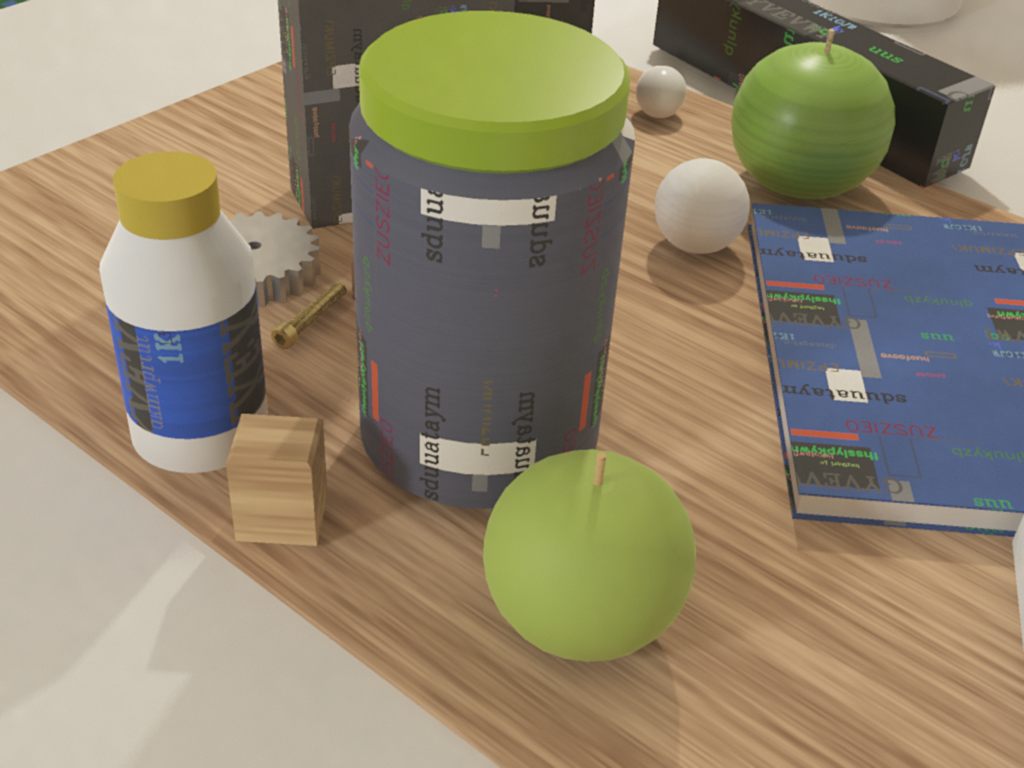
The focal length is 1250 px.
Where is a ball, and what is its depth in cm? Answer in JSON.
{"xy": [702, 206], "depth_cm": 50.9}
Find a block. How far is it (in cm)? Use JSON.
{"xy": [277, 479], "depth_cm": 37.3}
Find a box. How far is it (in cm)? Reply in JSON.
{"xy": [914, 78], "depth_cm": 58.1}
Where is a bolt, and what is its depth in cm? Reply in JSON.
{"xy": [306, 316], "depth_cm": 47.6}
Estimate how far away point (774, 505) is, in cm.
41.7
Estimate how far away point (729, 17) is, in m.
0.649
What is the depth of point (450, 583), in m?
0.383
